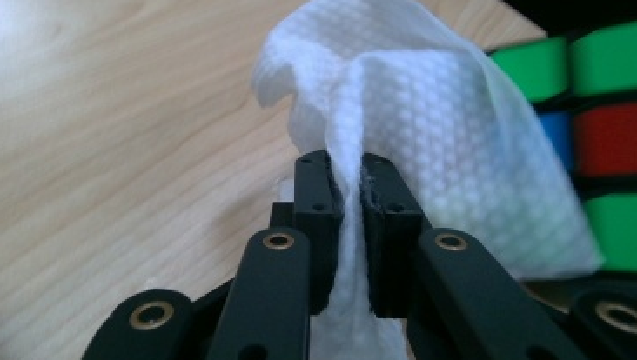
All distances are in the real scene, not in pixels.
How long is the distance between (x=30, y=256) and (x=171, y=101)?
0.093 meters

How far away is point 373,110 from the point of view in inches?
4.10

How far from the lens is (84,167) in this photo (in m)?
0.154

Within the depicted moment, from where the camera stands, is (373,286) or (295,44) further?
(295,44)

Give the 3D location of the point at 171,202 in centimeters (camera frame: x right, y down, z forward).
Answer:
(-6.3, 1.0, 15.8)

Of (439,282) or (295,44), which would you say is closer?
(439,282)

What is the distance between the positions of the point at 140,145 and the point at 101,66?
0.053 metres

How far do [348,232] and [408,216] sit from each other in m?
0.015

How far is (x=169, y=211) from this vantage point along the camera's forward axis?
0.512ft

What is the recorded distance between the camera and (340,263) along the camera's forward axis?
84mm

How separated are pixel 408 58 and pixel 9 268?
0.148 m

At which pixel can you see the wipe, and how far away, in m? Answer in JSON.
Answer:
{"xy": [420, 133], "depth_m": 0.101}

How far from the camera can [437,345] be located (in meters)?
0.066

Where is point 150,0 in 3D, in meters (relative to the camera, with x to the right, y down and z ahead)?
(-0.103, -0.109, 0.224)

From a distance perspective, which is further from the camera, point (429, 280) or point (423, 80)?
point (423, 80)

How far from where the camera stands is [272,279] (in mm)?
62

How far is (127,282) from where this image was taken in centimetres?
13.6

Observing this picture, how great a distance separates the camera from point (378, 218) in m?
0.080
